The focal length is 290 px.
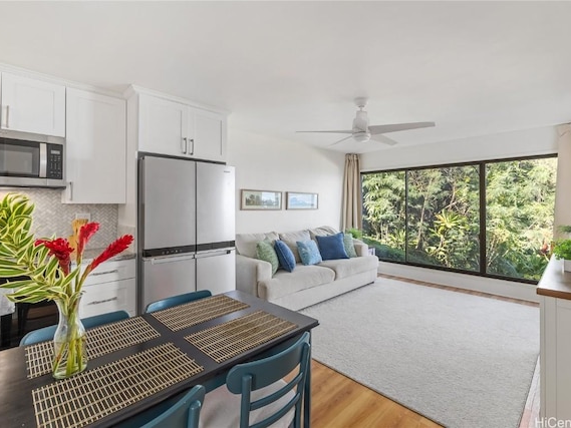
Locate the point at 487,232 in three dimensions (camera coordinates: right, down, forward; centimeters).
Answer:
(325, 29, 458)

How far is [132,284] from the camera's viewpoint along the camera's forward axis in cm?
288

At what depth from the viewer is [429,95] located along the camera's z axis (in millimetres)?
2962

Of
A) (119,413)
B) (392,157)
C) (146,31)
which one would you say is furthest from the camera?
(392,157)

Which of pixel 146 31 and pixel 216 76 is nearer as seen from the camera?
pixel 146 31

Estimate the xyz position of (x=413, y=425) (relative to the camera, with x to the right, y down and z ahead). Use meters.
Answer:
(0.83, 1.36, 1.84)

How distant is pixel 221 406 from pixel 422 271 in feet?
15.8

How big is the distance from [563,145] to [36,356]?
5543 mm

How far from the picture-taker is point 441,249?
5.11 meters

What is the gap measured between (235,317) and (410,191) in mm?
4803

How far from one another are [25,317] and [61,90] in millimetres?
1944

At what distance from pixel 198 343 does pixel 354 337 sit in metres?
2.17

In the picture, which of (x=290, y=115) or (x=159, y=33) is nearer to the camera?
(x=159, y=33)

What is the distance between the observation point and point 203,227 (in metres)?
3.22

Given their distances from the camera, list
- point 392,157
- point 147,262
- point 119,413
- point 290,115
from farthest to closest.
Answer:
point 392,157 → point 290,115 → point 147,262 → point 119,413

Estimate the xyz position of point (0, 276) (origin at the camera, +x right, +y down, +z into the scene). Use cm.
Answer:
(-87, 19, 93)

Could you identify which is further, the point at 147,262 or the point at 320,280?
the point at 320,280

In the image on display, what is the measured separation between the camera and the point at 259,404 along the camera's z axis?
1126 mm

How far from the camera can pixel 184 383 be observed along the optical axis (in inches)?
40.3

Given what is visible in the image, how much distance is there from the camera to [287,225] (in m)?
5.16

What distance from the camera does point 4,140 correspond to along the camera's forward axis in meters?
2.40

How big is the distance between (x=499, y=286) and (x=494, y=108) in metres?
2.70

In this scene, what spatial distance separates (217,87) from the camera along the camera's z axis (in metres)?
2.86
